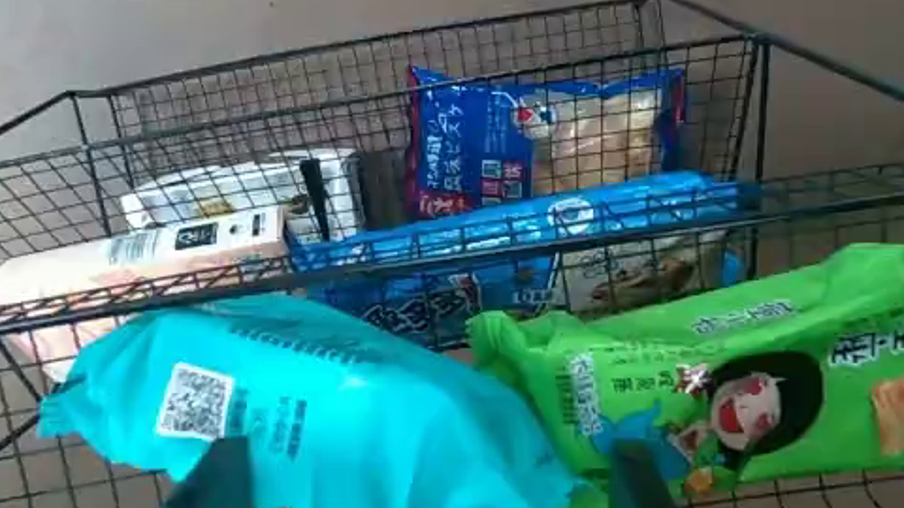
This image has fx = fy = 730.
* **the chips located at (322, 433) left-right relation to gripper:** left
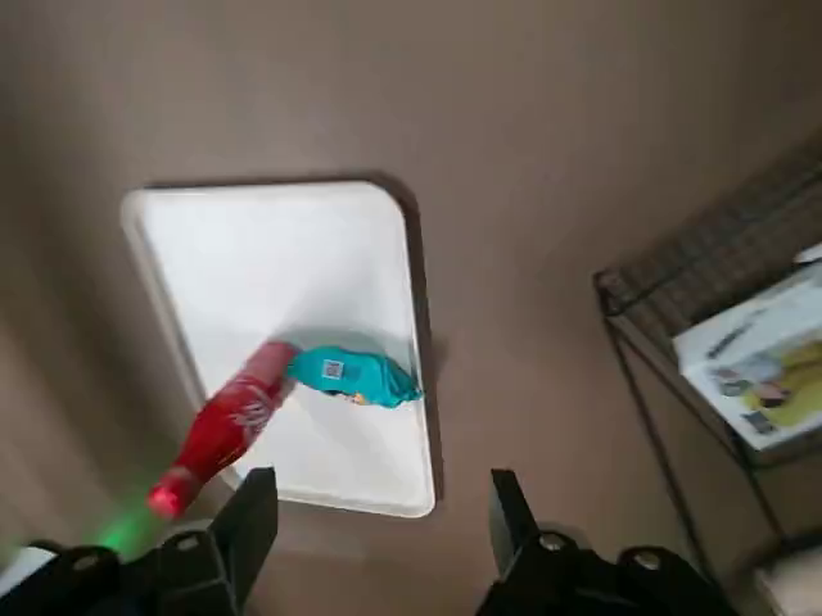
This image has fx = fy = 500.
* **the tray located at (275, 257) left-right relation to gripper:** left
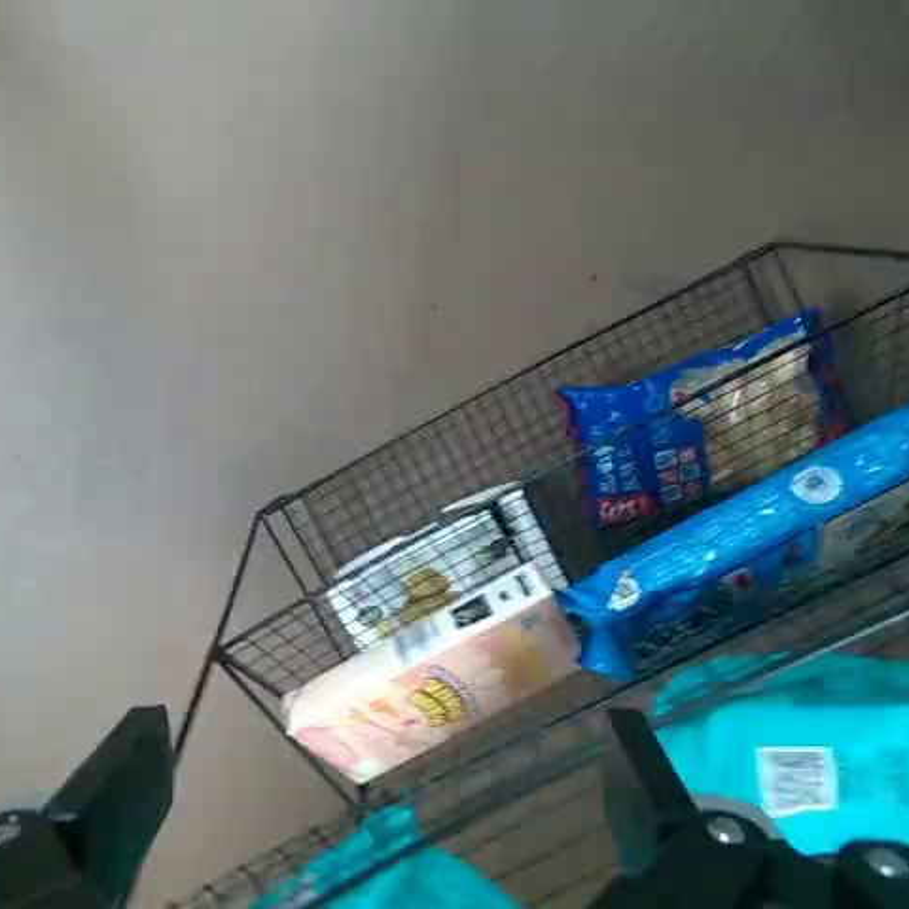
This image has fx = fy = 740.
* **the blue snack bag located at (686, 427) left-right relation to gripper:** right
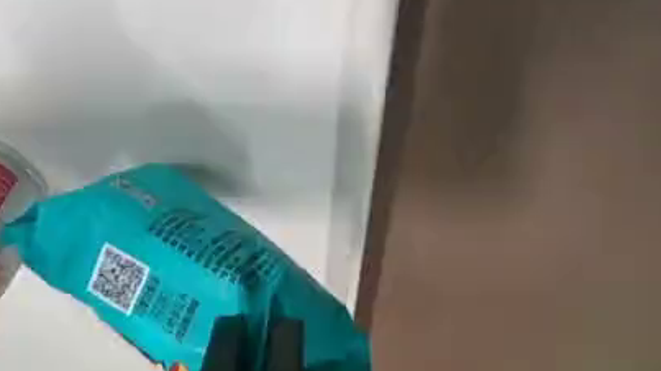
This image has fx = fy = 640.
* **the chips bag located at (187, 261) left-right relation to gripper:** left
